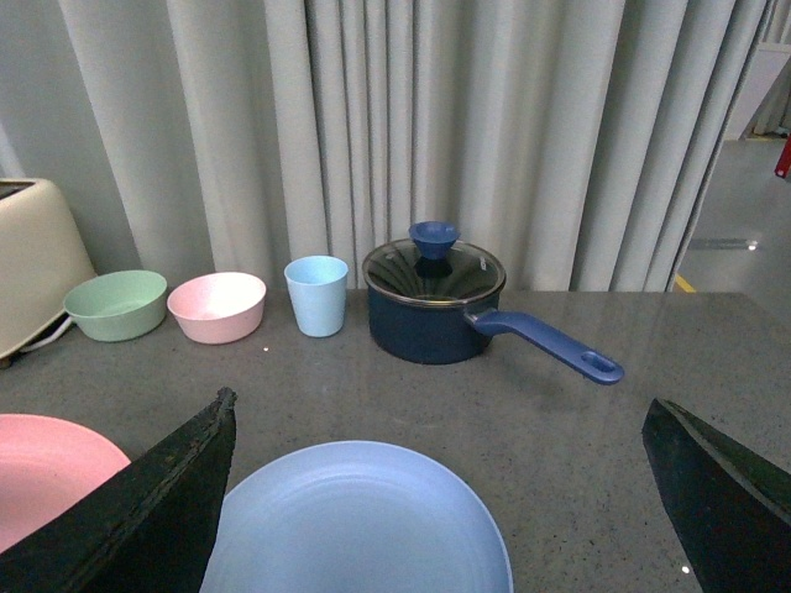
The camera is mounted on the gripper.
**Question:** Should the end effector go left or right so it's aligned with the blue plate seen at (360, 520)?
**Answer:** left

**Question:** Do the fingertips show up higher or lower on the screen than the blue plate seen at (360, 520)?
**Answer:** higher

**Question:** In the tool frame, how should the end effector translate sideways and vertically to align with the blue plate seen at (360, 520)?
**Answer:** left: 1.5 inches, down: 10.8 inches

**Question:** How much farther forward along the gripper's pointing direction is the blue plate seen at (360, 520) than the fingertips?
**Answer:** approx. 6.9 inches

